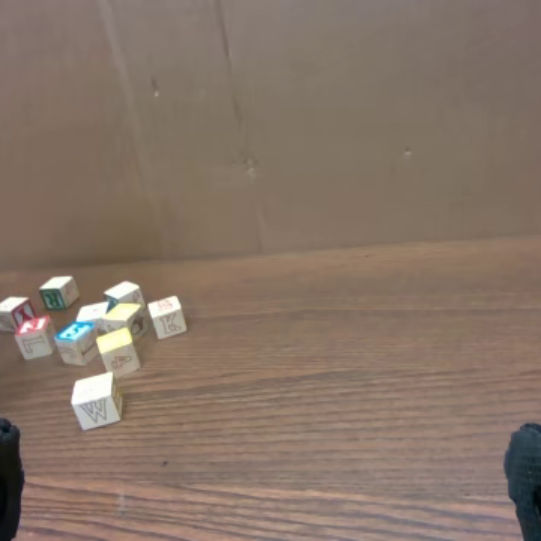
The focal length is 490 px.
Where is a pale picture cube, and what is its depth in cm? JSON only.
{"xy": [96, 397], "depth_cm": 37.9}
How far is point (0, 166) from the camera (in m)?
0.69
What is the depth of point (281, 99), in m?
0.57
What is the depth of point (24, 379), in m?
0.47
